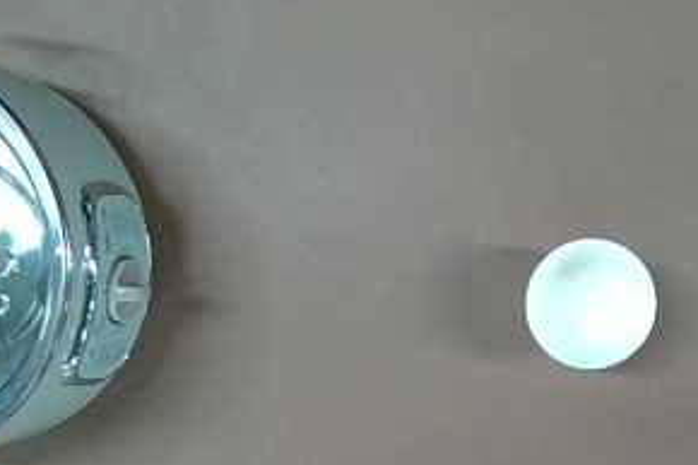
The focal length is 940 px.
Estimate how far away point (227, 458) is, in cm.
65.6
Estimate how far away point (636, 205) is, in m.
0.631
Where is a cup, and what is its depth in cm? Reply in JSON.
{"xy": [593, 299], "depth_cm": 56.8}
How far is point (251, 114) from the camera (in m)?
0.628
